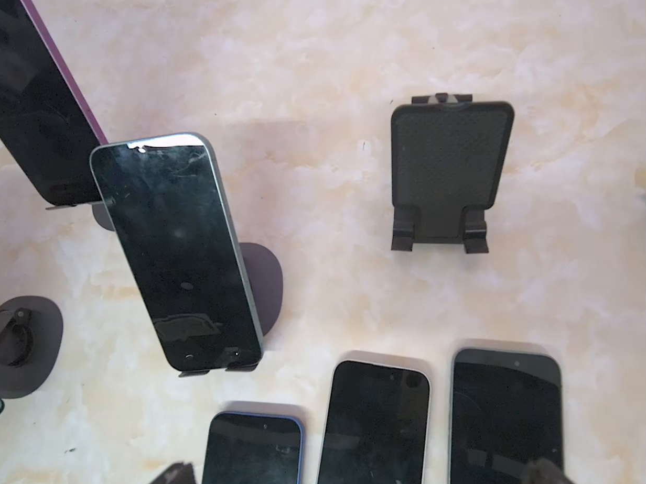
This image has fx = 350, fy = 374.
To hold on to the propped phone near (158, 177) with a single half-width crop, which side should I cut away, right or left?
right

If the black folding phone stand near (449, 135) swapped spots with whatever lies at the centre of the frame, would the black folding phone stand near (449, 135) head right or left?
left

